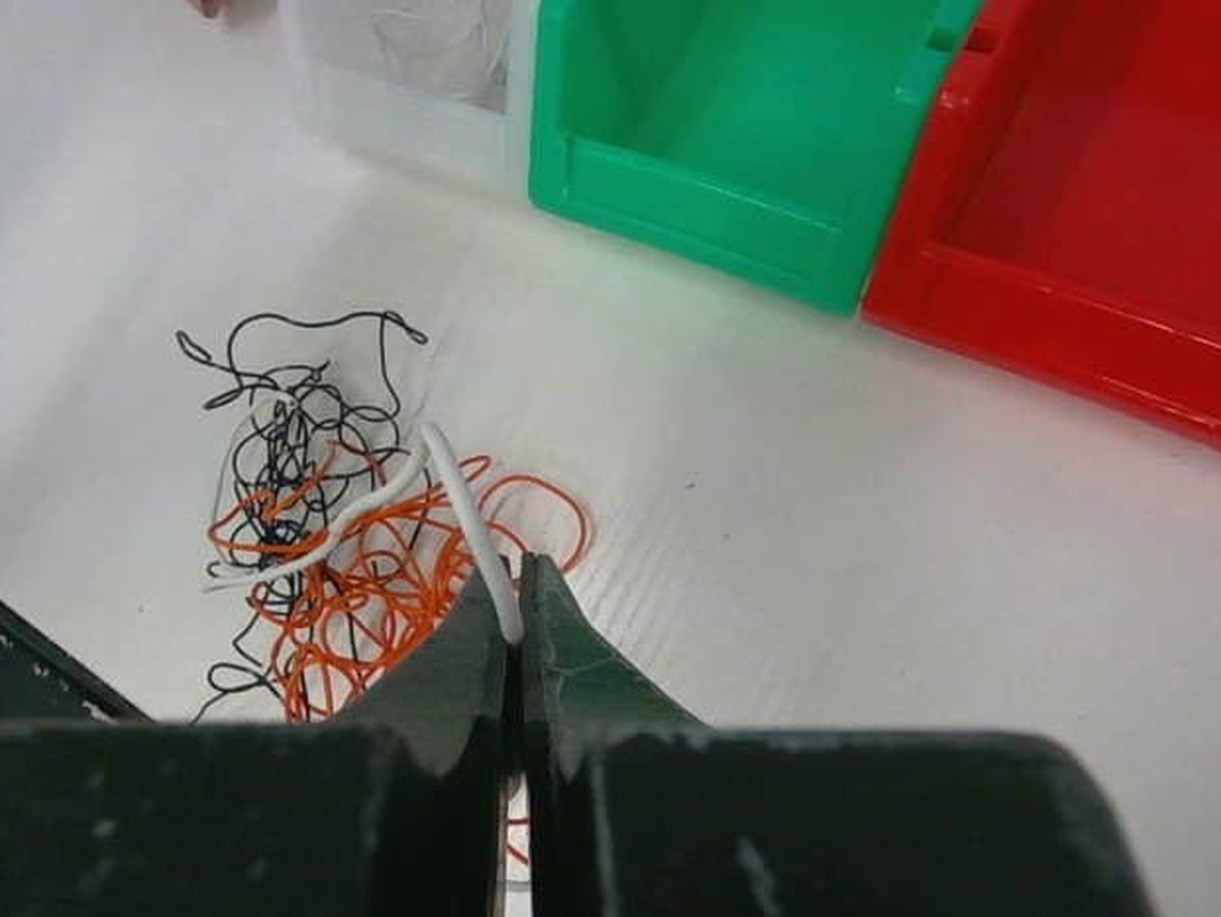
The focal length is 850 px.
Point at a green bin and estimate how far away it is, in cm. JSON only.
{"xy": [727, 108], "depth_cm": 31.8}
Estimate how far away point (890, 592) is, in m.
0.260
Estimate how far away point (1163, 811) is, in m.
0.224
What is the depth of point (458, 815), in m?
0.045
